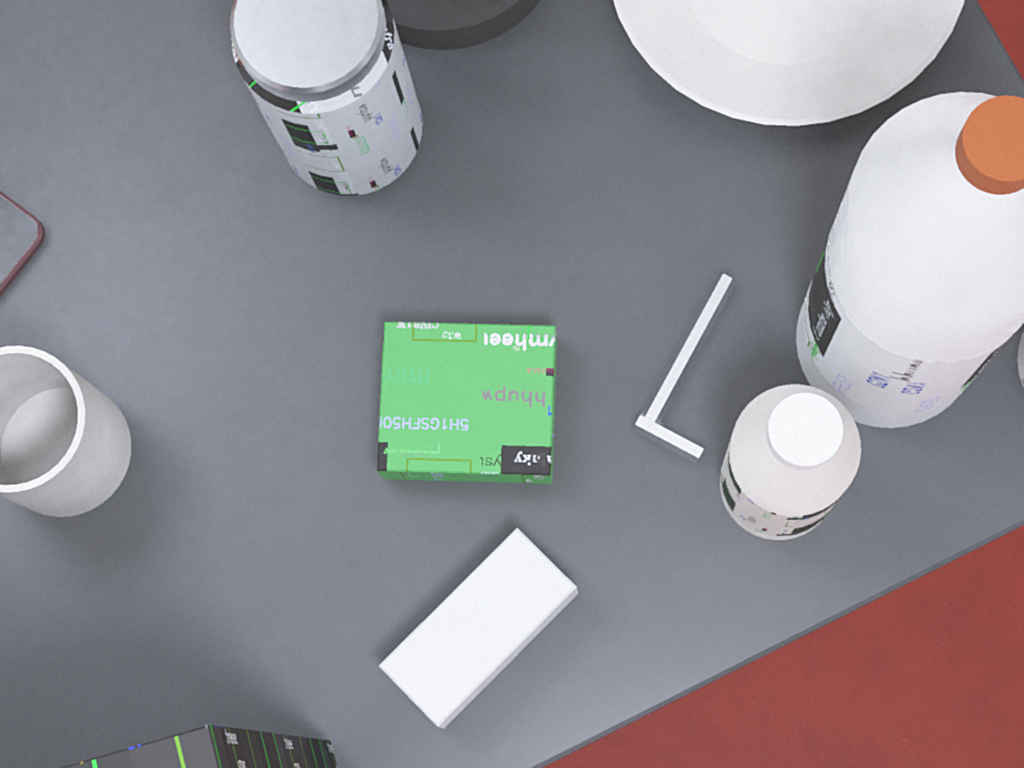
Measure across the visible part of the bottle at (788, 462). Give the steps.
Actual span: about 5.4 cm
Endpoints: (729, 443), (850, 483)
Span in pixels = sqrt((850 - 729)^2 + (483 - 443)^2) = 127 px
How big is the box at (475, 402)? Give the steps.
Actual span: about 8.3 cm
Endpoints: (380, 400), (554, 404)
Span in pixels = sqrt((554 - 380)^2 + (404 - 400)^2) = 174 px
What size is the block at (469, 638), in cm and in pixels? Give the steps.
Actual span: about 9.0 cm
Endpoints: (410, 698), (548, 559)
Span in pixels = sqrt((548 - 410)^2 + (698 - 559)^2) = 196 px
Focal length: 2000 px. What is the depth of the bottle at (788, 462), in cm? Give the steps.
Distance = focal length * actual span / span in pixels = 2000 * 5.4 / 127 = 85.0 cm
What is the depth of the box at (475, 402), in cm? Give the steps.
Distance = focal length * actual span / span in pixels = 2000 * 8.3 / 174 = 95.4 cm
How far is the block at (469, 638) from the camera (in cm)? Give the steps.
Distance = focal length * actual span / span in pixels = 2000 * 9.0 / 196 = 91.8 cm
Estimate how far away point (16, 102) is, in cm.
102.1
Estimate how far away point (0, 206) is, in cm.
100.2
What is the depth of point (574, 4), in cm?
101.5
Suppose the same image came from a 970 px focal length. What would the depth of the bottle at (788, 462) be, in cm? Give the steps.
Distance = focal length * actual span / span in pixels = 970 * 5.4 / 127 = 41.2 cm
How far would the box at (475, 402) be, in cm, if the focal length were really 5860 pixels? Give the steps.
Distance = focal length * actual span / span in pixels = 5860 * 8.3 / 174 = 279.5 cm
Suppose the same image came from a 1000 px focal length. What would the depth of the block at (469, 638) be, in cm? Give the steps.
Distance = focal length * actual span / span in pixels = 1000 * 9.0 / 196 = 45.9 cm
